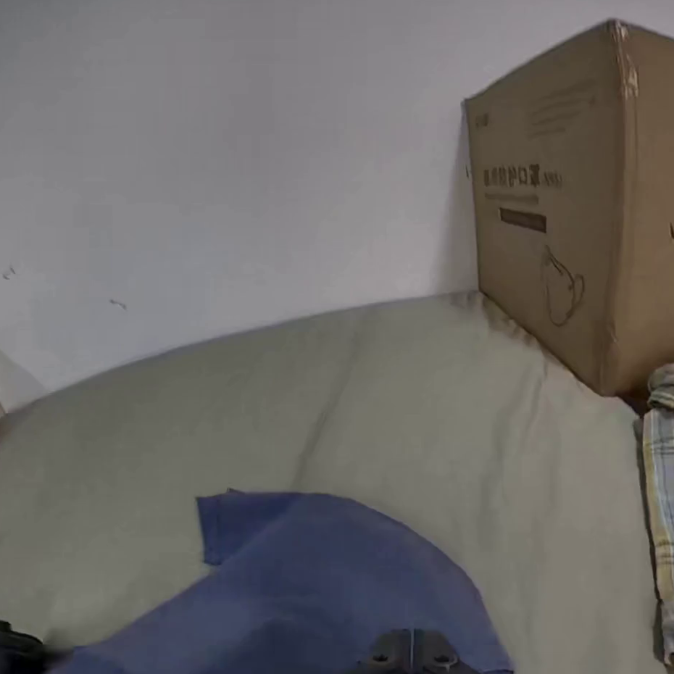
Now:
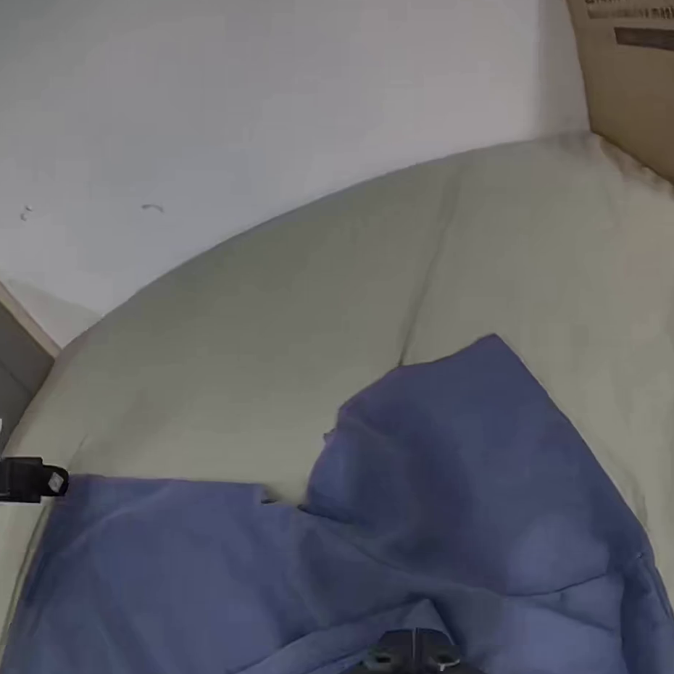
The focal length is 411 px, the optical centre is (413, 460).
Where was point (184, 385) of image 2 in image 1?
[139, 455]
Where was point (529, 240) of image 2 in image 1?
[408, 376]
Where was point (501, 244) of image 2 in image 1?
[388, 378]
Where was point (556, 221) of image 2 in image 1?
[430, 363]
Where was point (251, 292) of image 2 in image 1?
[197, 394]
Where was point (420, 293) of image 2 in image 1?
[327, 408]
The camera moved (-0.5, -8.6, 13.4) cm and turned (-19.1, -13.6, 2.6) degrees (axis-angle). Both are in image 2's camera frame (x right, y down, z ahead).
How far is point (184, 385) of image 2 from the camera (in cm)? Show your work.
In image 1: (139, 455)
Lens distortion: too large to triangulate
Estimated depth ≈ 43.4 cm
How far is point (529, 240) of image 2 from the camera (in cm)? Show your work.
In image 1: (408, 376)
Lens distortion: too large to triangulate
Estimated depth ≈ 38.2 cm
